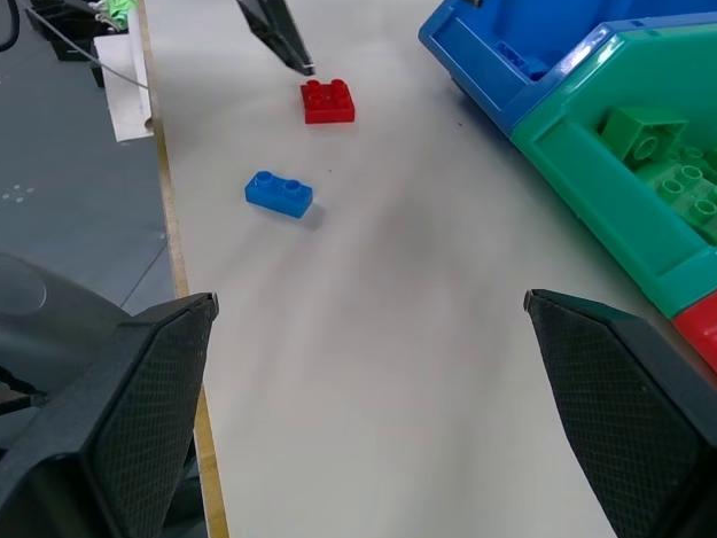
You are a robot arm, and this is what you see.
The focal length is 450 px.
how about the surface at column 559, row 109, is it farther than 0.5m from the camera No
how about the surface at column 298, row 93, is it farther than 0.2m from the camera Yes
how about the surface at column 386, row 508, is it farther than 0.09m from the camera Yes
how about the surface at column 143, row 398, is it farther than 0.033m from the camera Yes
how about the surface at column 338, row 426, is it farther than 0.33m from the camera No
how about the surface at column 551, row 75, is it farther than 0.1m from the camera Yes
